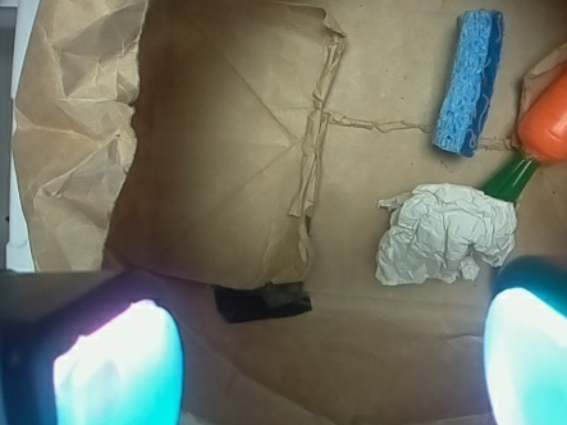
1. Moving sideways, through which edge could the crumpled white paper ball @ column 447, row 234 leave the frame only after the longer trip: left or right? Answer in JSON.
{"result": "left"}
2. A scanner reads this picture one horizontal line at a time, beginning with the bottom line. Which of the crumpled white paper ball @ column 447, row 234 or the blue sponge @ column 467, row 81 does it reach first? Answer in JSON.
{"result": "the crumpled white paper ball"}
